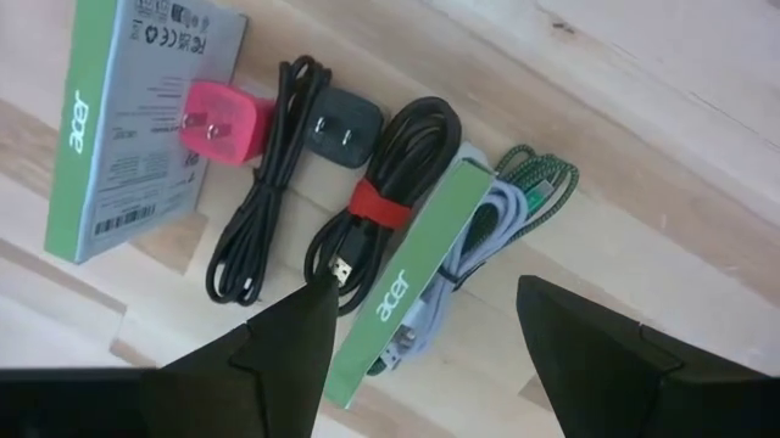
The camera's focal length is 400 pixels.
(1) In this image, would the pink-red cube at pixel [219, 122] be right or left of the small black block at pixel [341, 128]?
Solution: Left
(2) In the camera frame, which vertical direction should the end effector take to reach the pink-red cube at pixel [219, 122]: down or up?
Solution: Up
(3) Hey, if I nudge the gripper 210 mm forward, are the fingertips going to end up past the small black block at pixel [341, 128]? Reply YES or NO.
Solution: YES
